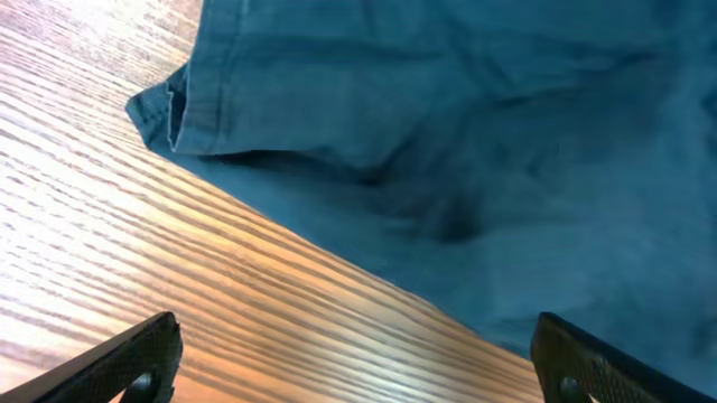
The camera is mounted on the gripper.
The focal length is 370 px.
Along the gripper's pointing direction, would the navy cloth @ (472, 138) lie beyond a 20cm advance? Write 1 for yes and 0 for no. 0
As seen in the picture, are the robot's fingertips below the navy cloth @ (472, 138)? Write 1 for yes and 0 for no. 1
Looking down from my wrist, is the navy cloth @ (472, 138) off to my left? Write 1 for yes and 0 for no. 0
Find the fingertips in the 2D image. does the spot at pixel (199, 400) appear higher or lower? lower
